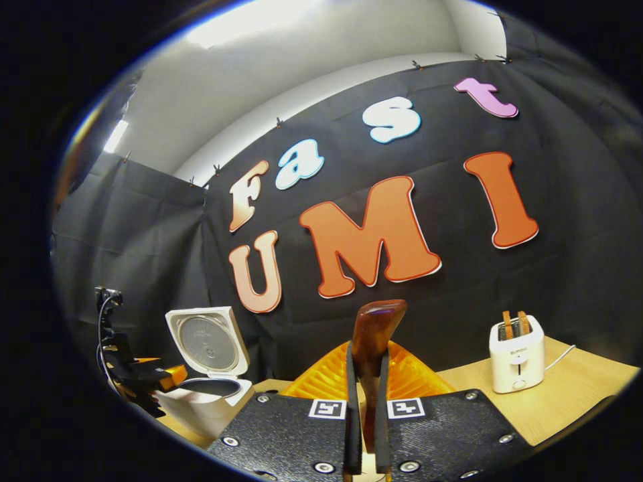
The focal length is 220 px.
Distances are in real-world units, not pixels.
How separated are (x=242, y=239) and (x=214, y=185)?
63.2cm

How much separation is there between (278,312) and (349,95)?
47.49 inches

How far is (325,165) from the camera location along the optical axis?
828mm

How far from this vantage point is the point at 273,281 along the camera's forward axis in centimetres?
83.4

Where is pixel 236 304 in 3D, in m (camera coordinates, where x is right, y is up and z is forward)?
(-0.449, -0.358, 0.993)

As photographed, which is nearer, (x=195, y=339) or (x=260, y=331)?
(x=195, y=339)

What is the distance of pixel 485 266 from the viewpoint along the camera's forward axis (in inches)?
18.78

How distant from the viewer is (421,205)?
60.4 cm

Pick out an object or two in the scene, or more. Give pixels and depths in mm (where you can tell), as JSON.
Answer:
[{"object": "wooden table", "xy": [570, 394]}, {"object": "wooden spoon", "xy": [378, 324], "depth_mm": 101}, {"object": "white toaster", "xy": [516, 355], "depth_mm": 237}, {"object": "open rice cooker", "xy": [205, 394]}]

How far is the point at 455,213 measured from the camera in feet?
1.781

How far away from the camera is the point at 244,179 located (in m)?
1.100

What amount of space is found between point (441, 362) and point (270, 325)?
0.682 m

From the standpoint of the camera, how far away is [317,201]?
2.647 ft

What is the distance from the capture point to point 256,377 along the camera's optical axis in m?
0.857

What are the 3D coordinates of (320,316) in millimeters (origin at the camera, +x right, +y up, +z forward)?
(-12, -303, 717)

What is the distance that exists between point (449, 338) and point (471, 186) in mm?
543

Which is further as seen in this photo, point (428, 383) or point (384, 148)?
point (384, 148)

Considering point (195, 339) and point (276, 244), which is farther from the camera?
point (276, 244)
